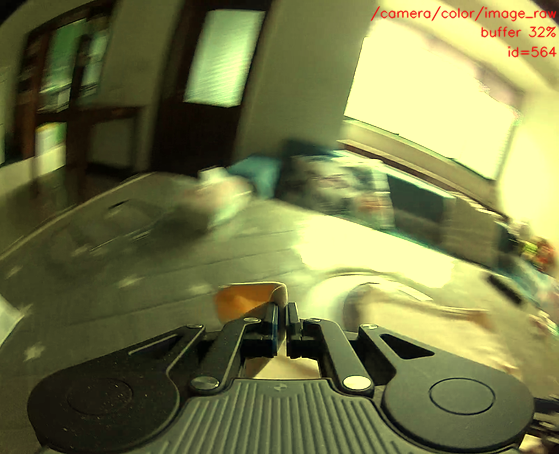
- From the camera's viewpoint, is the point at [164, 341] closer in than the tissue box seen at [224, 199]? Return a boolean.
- true
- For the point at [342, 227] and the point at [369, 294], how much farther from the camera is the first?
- Approximately 222 mm.
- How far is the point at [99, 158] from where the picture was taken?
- That's 2057 mm.
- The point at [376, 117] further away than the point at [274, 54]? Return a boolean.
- true
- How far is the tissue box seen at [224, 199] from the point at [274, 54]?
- Close to 1791 mm.
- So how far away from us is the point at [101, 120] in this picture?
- Close to 1477 mm.
